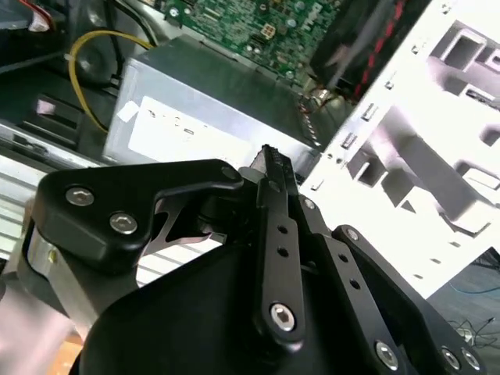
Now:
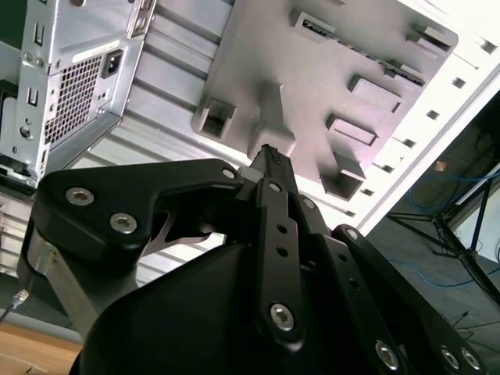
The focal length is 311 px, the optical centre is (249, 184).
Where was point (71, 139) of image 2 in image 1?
hidden
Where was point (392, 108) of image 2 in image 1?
out of view
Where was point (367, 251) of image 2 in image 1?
on the gripper
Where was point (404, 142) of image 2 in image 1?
out of view
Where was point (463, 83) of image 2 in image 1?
out of view
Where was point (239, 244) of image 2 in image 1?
on the gripper
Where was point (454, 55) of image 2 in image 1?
out of view
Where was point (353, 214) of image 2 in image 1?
[459, 246]
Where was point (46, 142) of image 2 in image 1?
hidden
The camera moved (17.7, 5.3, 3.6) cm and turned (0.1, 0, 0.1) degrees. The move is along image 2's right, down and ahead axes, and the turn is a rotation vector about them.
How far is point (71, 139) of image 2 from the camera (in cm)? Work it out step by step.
In image 1: hidden, so can't triangulate
Depth by eye ≈ 27.8 cm
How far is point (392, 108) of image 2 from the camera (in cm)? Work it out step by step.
In image 1: out of view, so can't triangulate
Depth by eye ≈ 33.2 cm
